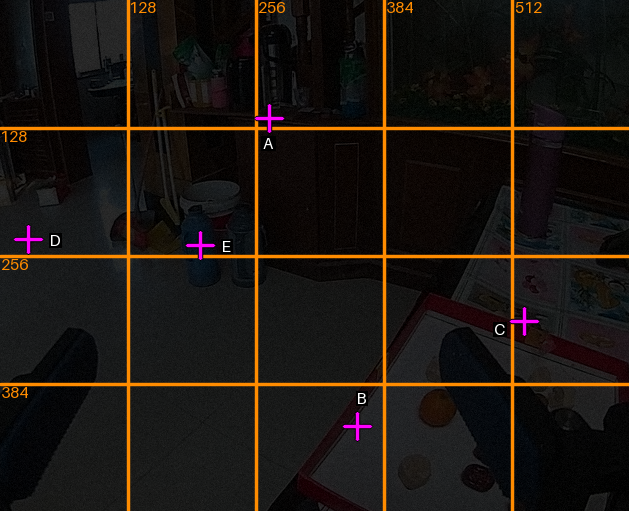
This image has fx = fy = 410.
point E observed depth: 1.71 m.
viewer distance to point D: 2.15 m.
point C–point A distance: 1.35 m.
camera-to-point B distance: 0.32 m.
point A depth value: 1.57 m.
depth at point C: 0.46 m.
